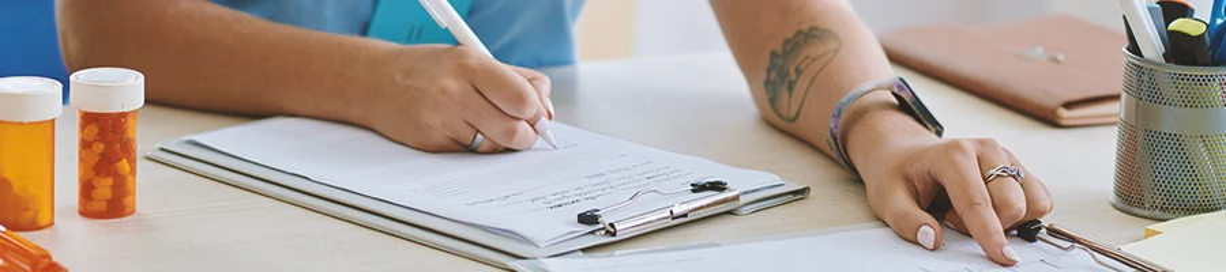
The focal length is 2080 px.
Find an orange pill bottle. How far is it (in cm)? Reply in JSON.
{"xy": [106, 139], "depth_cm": 112.2}
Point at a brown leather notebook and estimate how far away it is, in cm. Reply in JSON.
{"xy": [1025, 64], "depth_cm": 164.2}
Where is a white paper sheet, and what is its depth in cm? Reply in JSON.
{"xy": [481, 178], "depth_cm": 123.2}
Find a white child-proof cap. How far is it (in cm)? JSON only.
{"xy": [106, 90], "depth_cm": 110.2}
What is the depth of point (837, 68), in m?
1.417
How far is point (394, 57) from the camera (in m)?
1.356
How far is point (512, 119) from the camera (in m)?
1.293
